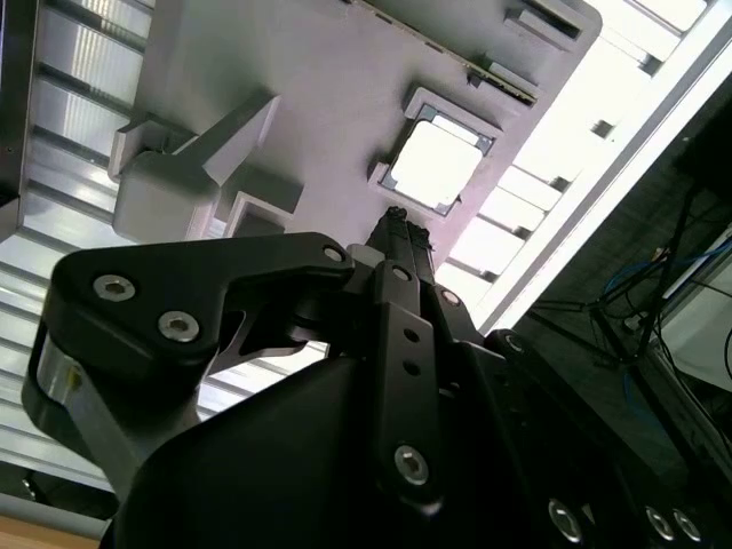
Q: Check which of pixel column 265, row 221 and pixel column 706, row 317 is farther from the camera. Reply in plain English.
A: Comparing pixel column 265, row 221 with pixel column 706, row 317, the object at greater depth is pixel column 706, row 317.
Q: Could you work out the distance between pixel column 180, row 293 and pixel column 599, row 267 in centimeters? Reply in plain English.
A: Measured in 3D, the distance from pixel column 180, row 293 to pixel column 599, row 267 is 139.4 centimetres.
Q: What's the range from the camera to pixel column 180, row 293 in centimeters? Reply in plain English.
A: The estimated depth of pixel column 180, row 293 from the camera is 7.9 centimetres.
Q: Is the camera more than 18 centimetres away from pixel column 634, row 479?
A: no
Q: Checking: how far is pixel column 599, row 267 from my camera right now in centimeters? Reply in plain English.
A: The scene depth at pixel column 599, row 267 is 128.3 centimetres.
